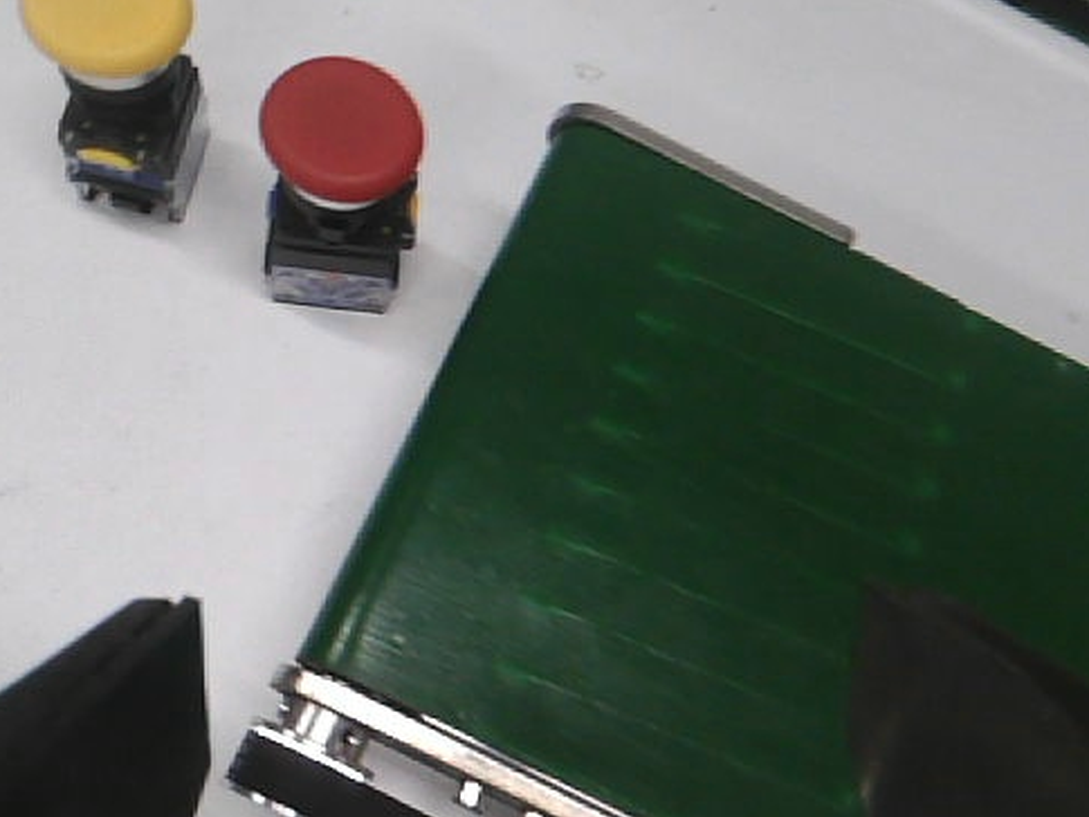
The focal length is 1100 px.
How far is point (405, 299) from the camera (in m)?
0.33
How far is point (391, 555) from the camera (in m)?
0.23
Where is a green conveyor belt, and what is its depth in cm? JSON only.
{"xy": [703, 420], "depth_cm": 25.9}
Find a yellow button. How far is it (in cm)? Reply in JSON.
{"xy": [106, 5], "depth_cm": 25.9}
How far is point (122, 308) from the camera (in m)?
0.31
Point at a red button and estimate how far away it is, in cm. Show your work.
Location: (340, 124)
Edges: (263, 103), (421, 155)
Span in the image = √((421 - 263)² + (155 - 103)²) = 166 px
Real span ≈ 3.9 cm
Depth = focal length × real span / span in the image = 1100 × 3.9 / 166 = 25.8 cm
